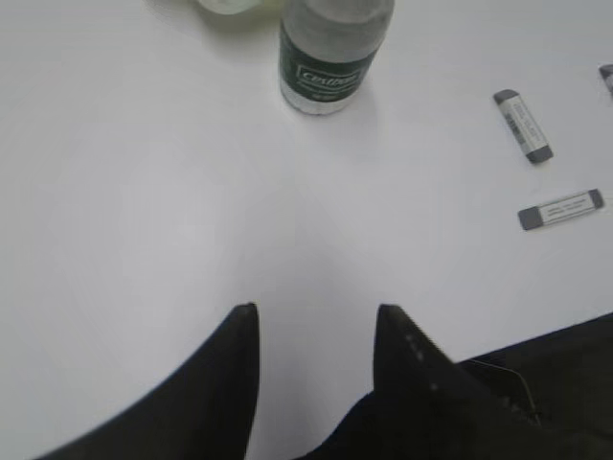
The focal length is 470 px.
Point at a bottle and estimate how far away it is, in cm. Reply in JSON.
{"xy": [330, 37], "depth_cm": 26.2}
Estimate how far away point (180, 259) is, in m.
0.319
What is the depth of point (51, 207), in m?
0.317
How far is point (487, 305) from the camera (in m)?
0.337
